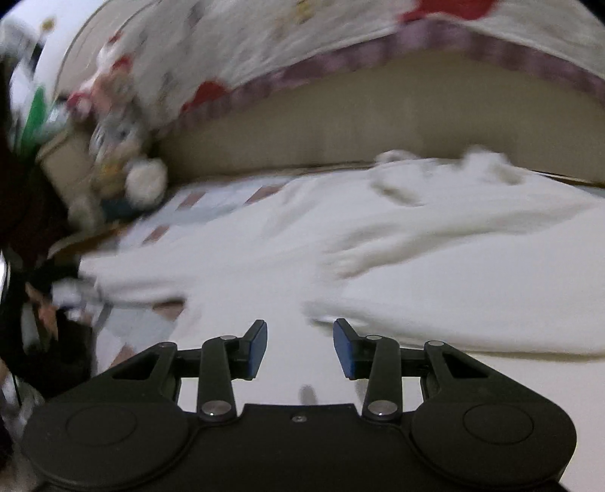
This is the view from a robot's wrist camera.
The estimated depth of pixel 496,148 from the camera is 346 mm.
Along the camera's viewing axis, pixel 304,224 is 375 mm out.
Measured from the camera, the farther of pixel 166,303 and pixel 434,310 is pixel 166,303.
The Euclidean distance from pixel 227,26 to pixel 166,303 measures 530 mm.
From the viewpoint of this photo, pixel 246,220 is 458 mm away.
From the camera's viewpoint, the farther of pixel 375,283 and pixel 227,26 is pixel 227,26.
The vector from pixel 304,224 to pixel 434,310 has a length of 213 mm.
